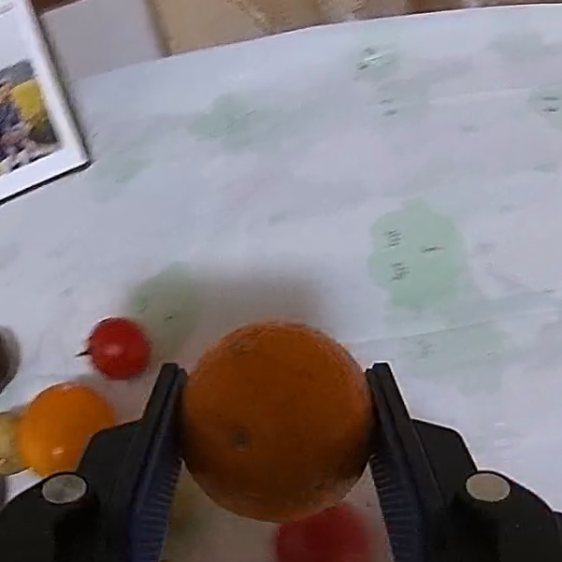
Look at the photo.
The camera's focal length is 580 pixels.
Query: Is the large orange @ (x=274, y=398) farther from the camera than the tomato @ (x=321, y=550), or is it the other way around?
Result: The tomato.
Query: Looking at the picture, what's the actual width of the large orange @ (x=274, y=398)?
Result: Roughly 34 millimeters.
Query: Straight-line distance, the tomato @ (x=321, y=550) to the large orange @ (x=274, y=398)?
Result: Roughly 74 millimeters.
